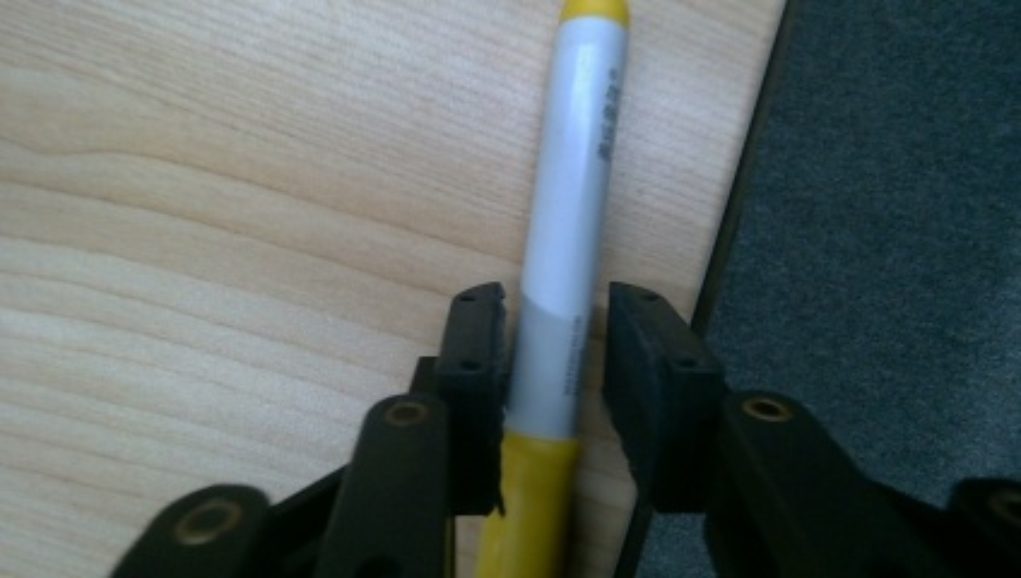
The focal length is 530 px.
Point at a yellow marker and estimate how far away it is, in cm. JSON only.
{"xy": [523, 535], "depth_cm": 8.5}
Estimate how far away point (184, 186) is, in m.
0.11
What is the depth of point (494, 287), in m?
0.10
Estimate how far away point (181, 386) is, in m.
0.11
